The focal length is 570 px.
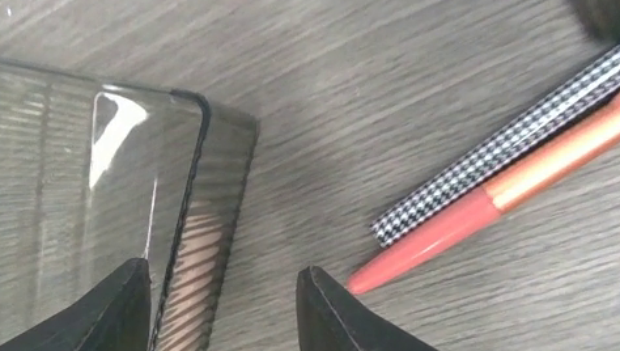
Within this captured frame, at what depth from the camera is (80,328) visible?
9.1 cm

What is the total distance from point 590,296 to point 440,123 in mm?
66

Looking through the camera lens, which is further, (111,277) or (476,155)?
(476,155)

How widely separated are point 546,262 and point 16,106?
200 millimetres

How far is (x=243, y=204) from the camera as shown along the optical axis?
0.644 feet

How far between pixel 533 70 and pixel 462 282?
0.066 meters

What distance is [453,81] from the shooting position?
7.17 inches

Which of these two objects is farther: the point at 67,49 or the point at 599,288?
the point at 67,49

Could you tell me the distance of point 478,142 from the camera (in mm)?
181

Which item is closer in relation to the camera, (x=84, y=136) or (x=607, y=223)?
(x=607, y=223)

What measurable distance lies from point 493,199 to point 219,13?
0.109 m

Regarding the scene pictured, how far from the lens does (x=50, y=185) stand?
0.214 meters

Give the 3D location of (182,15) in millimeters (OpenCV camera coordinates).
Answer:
(-46, -57, 202)

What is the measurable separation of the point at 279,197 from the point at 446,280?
0.060 metres

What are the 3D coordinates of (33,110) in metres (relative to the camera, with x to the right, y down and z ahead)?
(-0.111, -0.026, 0.216)

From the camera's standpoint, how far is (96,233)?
0.209 m

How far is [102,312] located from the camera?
0.100 metres

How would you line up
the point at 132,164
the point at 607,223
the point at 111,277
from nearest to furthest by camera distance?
the point at 111,277 → the point at 607,223 → the point at 132,164

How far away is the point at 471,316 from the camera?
180 mm

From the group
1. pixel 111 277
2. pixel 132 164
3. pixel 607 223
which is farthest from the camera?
pixel 132 164

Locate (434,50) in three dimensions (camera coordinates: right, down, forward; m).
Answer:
(0.038, -0.038, 0.183)

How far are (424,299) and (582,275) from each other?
0.147 ft

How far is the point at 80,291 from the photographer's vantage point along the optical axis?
0.691ft
